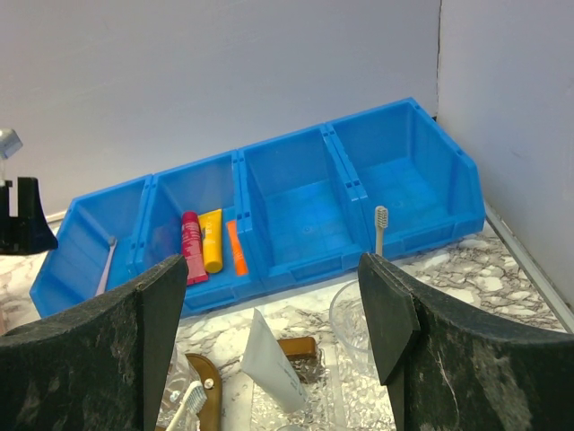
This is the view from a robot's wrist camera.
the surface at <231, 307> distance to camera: 50.9 centimeters
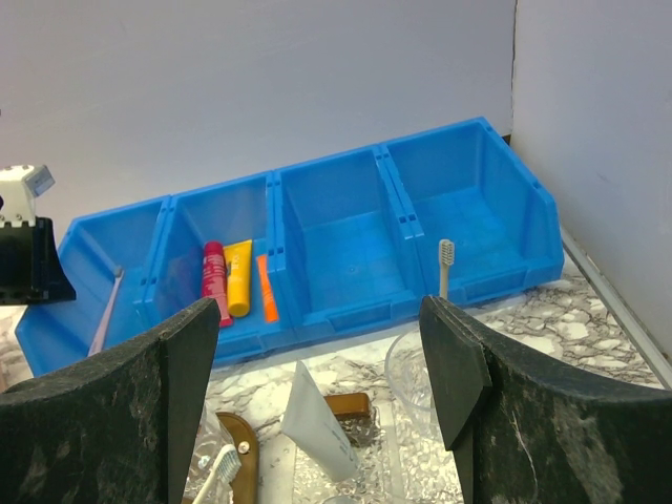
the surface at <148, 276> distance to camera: 49.3 centimeters
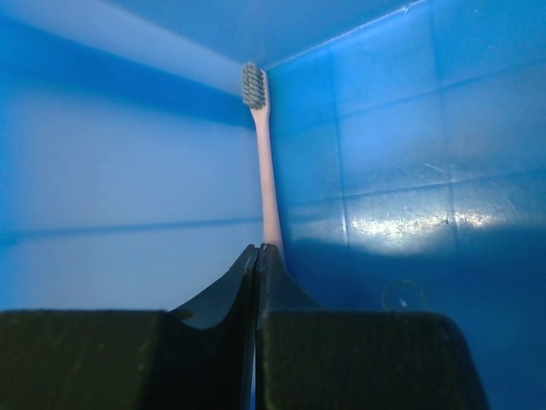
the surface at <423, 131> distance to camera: 11.9 centimeters
